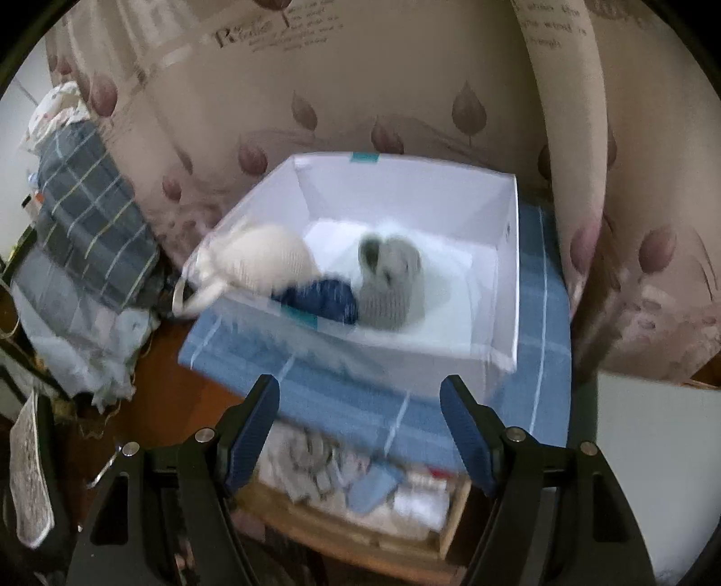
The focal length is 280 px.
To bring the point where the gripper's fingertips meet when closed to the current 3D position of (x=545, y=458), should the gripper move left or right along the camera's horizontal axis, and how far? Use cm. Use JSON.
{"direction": "right", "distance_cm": 5.6}

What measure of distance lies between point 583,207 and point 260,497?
21.89 inches

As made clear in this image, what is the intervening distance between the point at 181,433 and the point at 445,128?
1081 mm

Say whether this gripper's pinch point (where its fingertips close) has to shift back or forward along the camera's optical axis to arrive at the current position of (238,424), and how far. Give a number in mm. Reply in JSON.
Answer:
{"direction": "back", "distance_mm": 52}

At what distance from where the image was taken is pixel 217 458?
0.210ft

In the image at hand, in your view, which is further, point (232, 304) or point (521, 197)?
point (521, 197)

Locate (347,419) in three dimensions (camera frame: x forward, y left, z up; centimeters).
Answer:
(23.9, 1.1, -10.2)

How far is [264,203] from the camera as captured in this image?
317 millimetres

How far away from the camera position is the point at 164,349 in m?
0.927

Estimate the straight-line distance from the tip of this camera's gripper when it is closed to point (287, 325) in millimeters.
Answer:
96

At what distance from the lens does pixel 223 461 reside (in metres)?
0.063

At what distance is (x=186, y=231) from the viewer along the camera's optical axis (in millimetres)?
641

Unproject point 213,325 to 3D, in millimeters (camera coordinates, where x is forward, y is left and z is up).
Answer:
(328, 192, -24)

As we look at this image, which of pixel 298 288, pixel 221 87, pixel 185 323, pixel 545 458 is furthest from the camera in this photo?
pixel 185 323

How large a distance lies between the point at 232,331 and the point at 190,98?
471mm

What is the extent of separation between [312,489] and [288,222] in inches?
15.96

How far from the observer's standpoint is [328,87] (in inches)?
13.69

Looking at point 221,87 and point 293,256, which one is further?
point 221,87

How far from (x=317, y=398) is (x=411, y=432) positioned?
0.093m

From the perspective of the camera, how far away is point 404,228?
372 mm

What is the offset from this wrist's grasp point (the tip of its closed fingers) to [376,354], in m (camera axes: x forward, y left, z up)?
(0.054, -0.010, 0.005)

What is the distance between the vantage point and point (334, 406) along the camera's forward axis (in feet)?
0.812

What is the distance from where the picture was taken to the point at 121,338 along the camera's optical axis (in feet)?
2.596

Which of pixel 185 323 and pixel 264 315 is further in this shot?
pixel 185 323

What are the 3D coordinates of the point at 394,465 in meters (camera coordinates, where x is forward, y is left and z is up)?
(0.371, -0.053, -0.240)

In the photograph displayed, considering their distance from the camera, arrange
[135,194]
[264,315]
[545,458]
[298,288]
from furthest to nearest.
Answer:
1. [135,194]
2. [298,288]
3. [264,315]
4. [545,458]

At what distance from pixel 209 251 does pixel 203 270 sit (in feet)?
0.083
